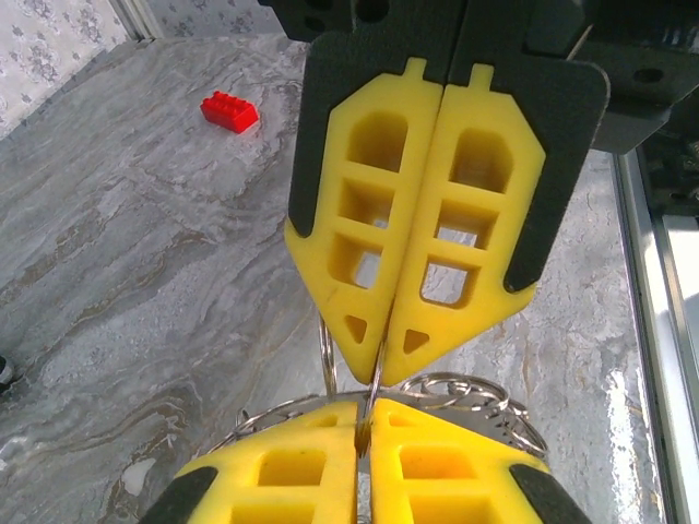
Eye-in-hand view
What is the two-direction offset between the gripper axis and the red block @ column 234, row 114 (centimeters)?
Left by 13.8 cm / up by 1.7 cm.
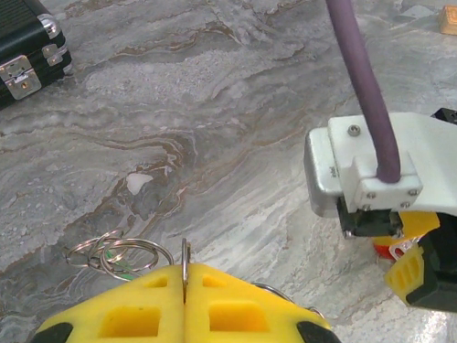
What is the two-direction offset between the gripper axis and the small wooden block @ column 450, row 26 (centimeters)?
Right by 27.8 cm / up by 3.0 cm.
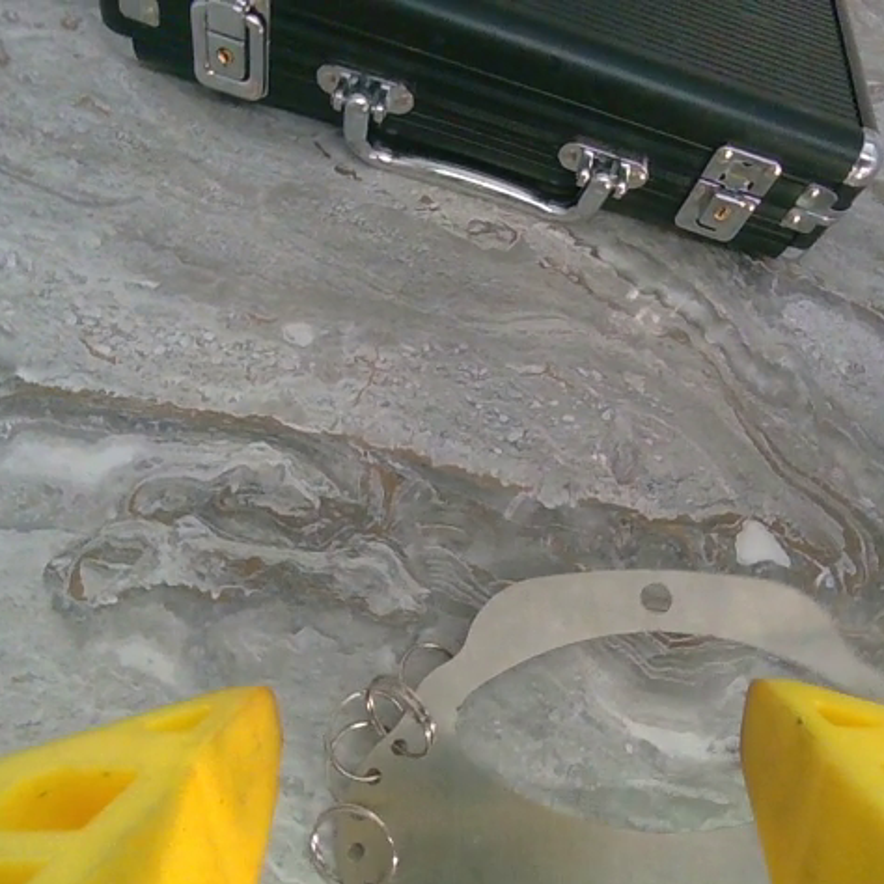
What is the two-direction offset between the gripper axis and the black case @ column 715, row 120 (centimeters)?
Right by 7.6 cm / up by 6.5 cm.
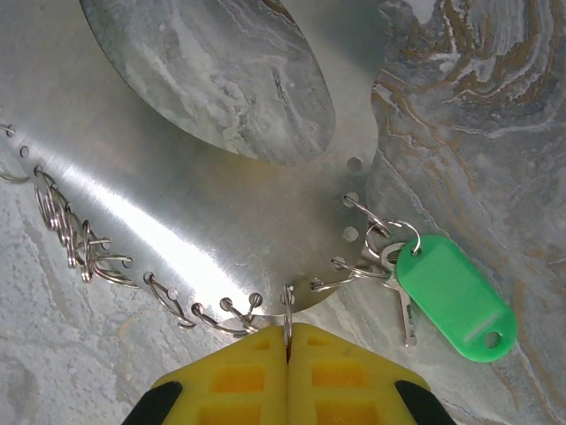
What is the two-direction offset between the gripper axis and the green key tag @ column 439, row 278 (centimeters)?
Right by 5.0 cm / up by 0.5 cm.
